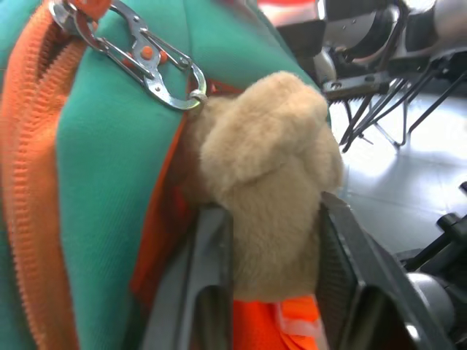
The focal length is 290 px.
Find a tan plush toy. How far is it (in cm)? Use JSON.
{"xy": [261, 154], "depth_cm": 7.4}
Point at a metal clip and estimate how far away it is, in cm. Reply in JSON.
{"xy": [143, 71], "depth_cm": 8.1}
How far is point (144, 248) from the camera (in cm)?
7.3
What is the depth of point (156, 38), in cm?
8.5
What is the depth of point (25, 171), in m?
0.068
